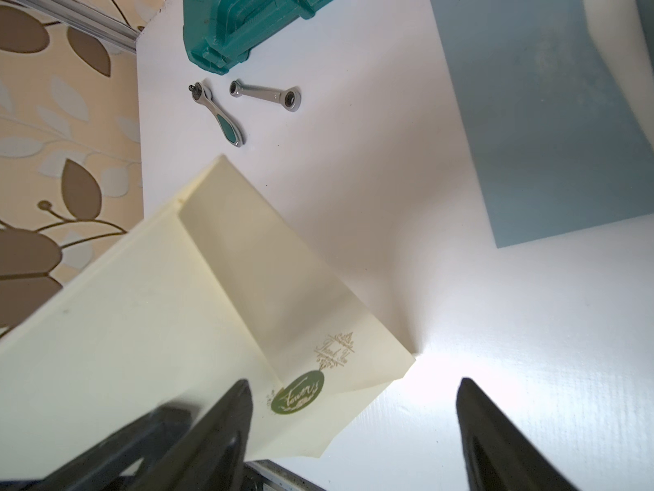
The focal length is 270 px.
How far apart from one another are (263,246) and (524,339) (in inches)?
7.63

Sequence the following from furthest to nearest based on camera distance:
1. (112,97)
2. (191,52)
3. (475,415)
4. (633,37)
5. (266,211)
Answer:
(112,97) → (191,52) → (633,37) → (266,211) → (475,415)

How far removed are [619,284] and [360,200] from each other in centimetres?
19.6

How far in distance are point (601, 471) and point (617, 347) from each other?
2.97 inches

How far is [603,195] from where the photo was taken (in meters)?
0.156

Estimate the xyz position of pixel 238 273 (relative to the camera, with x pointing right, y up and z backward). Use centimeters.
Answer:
(-3.1, -0.9, -10.0)

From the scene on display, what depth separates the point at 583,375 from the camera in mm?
165

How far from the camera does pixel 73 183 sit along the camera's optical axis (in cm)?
58.3

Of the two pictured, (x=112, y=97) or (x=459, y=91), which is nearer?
(x=459, y=91)

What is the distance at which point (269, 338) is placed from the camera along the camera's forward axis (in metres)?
0.123

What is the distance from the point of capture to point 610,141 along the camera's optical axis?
153mm

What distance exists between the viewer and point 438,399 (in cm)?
22.5

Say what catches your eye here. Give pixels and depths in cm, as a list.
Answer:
- round green sticker [297, 397]: 16.2 cm

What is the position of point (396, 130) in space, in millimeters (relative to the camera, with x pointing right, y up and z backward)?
(64, 98, -244)

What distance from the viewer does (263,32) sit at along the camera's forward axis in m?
0.319

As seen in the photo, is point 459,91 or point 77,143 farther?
point 77,143

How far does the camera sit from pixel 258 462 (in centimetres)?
37.8

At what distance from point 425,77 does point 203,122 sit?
14.34 inches
